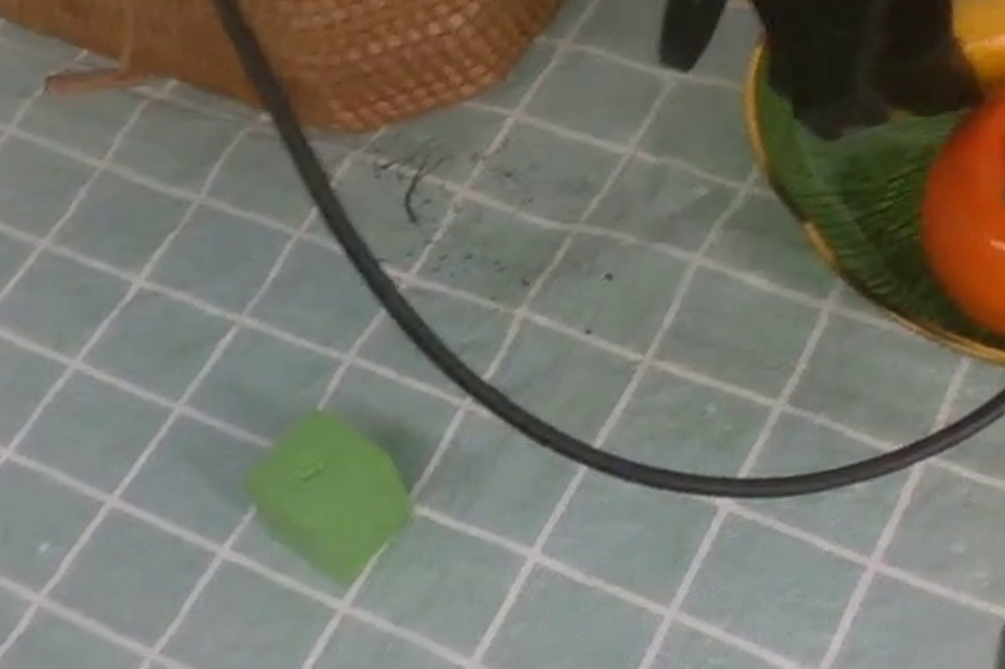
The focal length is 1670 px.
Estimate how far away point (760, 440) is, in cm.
53.6
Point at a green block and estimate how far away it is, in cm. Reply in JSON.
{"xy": [329, 490], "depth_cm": 51.7}
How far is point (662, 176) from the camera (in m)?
0.604
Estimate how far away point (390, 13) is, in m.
0.594
